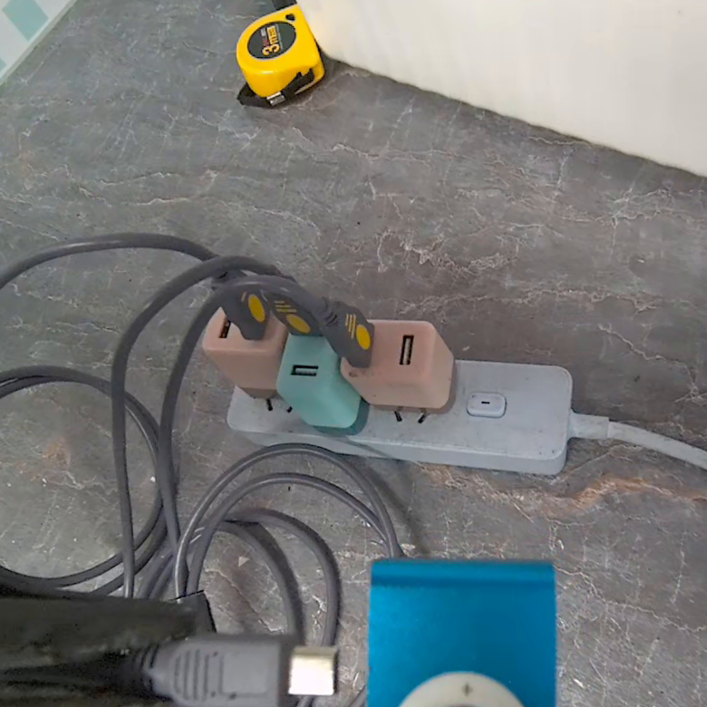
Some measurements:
[request] Toward the yellow tape measure: must the grey power strip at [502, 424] shift left or right in the frame?
[reply] Left.
[request] With respect to the image's vertical axis, is the yellow tape measure displaced down or up from the grey power strip?
[reply] Up.
[request] Does the yellow tape measure measure wider than 4 cm? Reply YES or NO.
[reply] YES.
[request] If the robot picked up the grey power strip and set it down at the yellow tape measure, would the object move farther from the camera or closer to the camera?
[reply] Farther.
